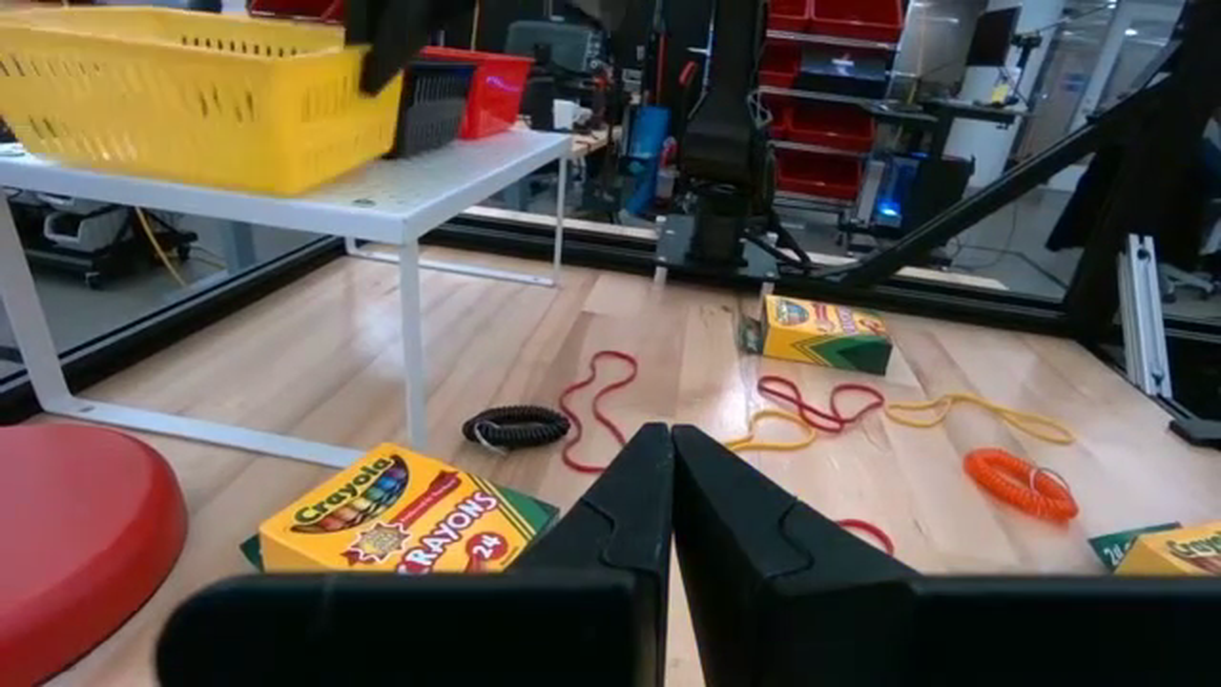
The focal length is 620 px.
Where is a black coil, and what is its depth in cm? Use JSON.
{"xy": [516, 426], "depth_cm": 35.5}
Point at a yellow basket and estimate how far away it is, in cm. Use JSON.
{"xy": [166, 94], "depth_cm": 24.7}
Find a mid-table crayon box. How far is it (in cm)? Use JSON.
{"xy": [405, 516], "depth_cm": 25.2}
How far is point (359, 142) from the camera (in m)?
0.311
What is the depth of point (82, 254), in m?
2.249
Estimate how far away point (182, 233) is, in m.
2.551
